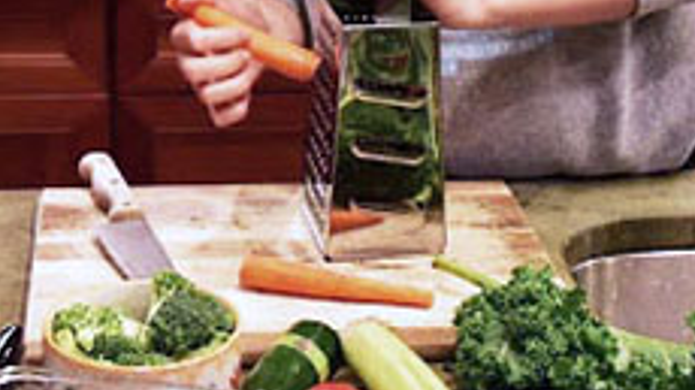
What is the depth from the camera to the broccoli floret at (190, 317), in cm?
114.1
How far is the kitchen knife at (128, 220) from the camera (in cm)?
136.1
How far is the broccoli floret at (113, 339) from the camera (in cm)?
113.0
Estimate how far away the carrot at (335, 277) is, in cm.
129.2
